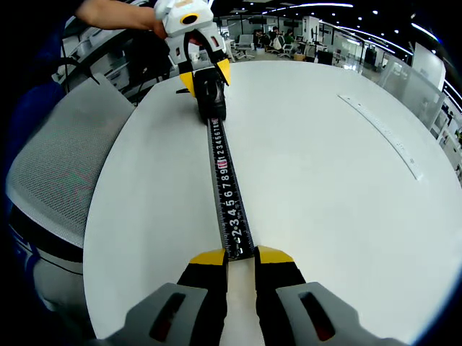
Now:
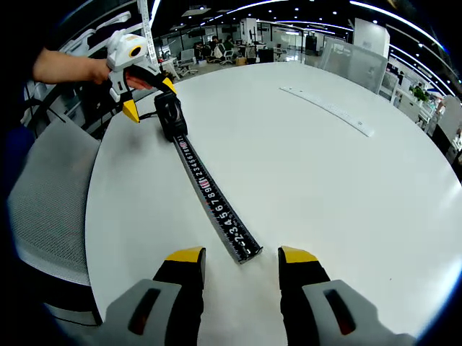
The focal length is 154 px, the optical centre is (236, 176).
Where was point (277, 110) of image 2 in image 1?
[330, 118]
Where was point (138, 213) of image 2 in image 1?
[147, 193]
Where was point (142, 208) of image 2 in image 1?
[153, 189]
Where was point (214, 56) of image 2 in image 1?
[273, 47]
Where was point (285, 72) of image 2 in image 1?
[343, 79]
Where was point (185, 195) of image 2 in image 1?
[202, 190]
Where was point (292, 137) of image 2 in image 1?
[341, 155]
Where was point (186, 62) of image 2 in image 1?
[244, 46]
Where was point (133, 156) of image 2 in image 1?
[162, 129]
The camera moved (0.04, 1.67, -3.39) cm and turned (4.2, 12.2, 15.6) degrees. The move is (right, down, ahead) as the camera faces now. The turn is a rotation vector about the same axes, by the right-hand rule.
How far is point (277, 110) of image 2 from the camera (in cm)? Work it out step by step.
Same point in image 1: (330, 118)
Lens distortion: too large to triangulate
Depth by eye ≈ 30.2 cm
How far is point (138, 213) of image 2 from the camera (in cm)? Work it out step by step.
Same point in image 1: (147, 193)
Lens distortion: too large to triangulate
Depth by eye ≈ 17.6 cm
